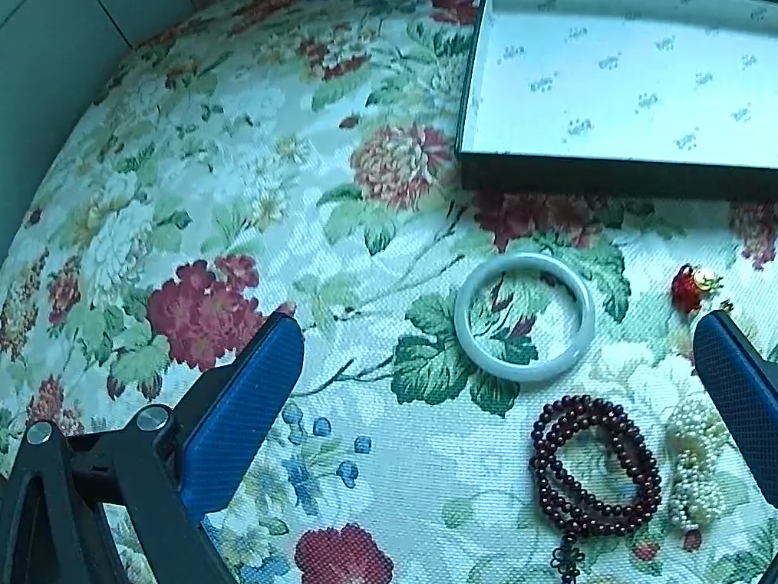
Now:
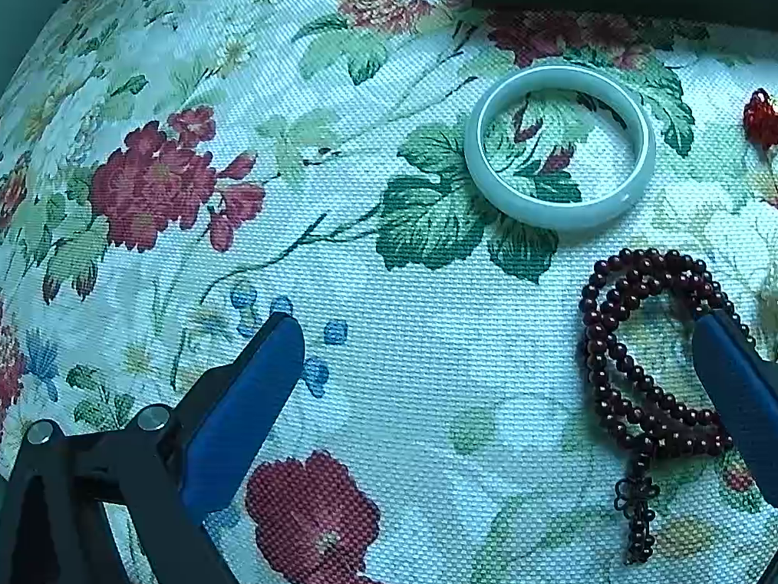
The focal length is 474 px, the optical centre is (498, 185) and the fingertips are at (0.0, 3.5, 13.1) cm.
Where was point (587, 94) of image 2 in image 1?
[548, 273]
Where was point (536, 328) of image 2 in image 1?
[502, 448]
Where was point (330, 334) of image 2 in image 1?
[358, 446]
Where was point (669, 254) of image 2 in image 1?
[598, 400]
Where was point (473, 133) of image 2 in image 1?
[461, 305]
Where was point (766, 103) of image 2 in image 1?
[690, 276]
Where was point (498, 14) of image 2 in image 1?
[482, 194]
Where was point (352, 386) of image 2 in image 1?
[375, 481]
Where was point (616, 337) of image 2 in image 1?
[556, 457]
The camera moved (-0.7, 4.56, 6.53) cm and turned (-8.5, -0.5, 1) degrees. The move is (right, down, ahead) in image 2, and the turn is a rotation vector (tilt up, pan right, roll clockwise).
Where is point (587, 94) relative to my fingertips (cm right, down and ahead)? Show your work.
Same point in image 1: (548, 273)
Lens distortion: small
With the camera's turn undone = (548, 273) rotated by (8.5, 0.5, -1) degrees = (552, 201)
Parallax in y = 201 - 94 = 107 px
Pixels from centre = 201 - 185 = 16 px
Depth = (focal length * move down - pixels from centre * move ahead) / parallax = (474 * 4.56 - 16 * 6.53) / 107 = (2161.44 - 104.48) / 107 = 2056.96 / 107 = 19.2 cm
Right of the camera = (x - centre x) * depth / focal length = (587 - 498) * 19.2 / 474 = 3.6 cm
Down from the camera = (y - centre y) * depth / focal length = (94 - 185) * 19.2 / 474 = -3.7 cm
Offset = (right, down, depth) - fingertips = (3.6, -3.7, 19.2) - (0.0, 3.5, 13.1) = (3.6, -7.2, 6.1) cm
Between the fingers? no
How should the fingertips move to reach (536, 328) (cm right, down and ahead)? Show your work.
Same point in image 1: (502, 448)
Lens distortion: too large to triangulate
Depth by eye ≈ 14.5 cm
Right of the camera = (x - centre x) * depth / focal length = (536 - 498) * 14.5 / 474 = 1.2 cm
Down from the camera = (y - centre y) * depth / focal length = (328 - 185) * 14.5 / 474 = 4.4 cm
Offset = (right, down, depth) - fingertips = (1.2, 4.4, 14.5) - (0.0, 3.5, 13.1) = (1.2, 0.9, 1.4) cm
Between the fingers? maybe
